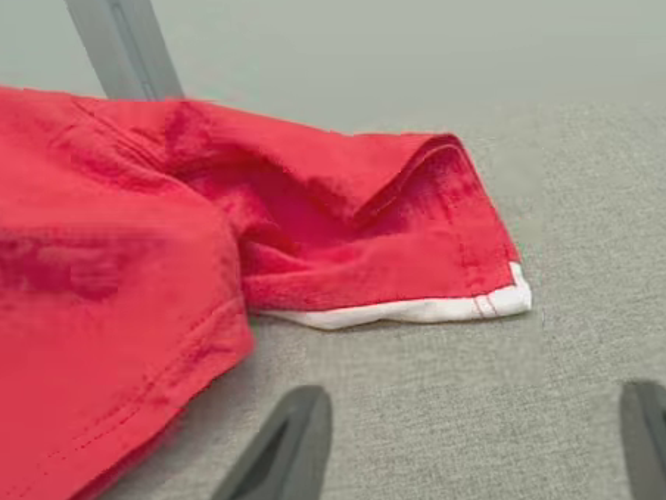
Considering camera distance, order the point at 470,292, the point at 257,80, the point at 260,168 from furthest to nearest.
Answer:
the point at 257,80
the point at 260,168
the point at 470,292

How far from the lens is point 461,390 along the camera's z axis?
235mm

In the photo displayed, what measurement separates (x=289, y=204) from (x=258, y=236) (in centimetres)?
2.1

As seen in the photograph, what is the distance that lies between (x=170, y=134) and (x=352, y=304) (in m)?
0.11

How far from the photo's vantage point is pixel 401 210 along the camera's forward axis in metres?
0.30

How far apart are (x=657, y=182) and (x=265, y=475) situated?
291 millimetres

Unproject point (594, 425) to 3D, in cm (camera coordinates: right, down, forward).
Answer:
(8.0, 5.3, 21.0)

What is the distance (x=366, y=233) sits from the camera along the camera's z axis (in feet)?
0.99

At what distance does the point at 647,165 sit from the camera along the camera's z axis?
341 mm

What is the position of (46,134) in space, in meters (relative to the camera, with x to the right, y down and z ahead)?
(-0.110, -0.043, 0.310)

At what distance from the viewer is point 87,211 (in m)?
0.28

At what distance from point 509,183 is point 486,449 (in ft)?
0.56

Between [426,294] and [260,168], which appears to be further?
[260,168]

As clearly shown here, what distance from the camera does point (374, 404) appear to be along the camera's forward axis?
0.24 meters

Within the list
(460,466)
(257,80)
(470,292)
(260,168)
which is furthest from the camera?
(257,80)

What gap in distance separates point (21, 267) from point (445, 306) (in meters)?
0.15

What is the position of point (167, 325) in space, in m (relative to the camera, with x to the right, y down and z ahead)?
(-0.055, 0.026, 0.257)

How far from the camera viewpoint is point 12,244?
10.92 inches

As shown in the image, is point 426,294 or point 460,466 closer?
point 460,466

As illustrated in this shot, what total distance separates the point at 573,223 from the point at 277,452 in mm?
243

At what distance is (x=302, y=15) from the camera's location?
0.77 metres

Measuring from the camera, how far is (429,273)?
0.911ft
